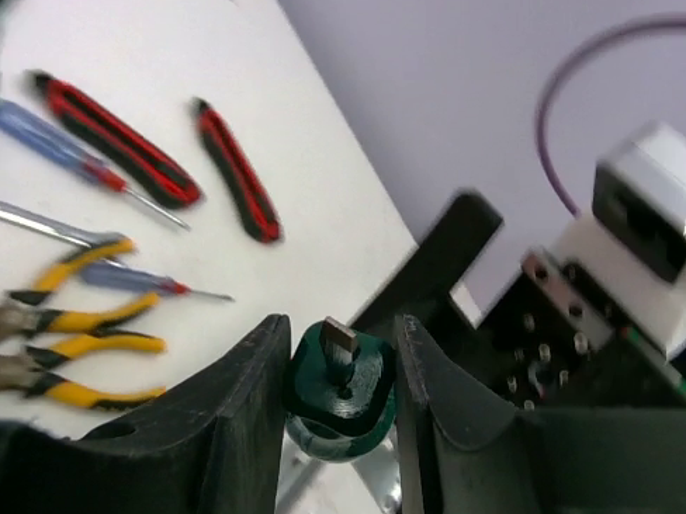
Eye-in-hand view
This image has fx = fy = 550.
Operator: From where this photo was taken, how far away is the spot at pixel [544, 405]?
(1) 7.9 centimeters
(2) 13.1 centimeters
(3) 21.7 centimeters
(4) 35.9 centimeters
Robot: 3
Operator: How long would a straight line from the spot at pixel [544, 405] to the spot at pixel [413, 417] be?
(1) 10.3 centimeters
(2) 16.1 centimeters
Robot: 2
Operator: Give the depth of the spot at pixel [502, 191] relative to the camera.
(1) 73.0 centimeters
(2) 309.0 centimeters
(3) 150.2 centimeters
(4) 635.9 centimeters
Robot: 1
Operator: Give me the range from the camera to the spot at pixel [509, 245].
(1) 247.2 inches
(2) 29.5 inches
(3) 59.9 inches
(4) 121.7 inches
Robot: 2
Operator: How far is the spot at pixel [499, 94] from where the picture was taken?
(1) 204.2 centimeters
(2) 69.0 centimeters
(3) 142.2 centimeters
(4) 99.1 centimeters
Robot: 2
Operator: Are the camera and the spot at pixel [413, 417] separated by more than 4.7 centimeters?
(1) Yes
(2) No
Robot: 1
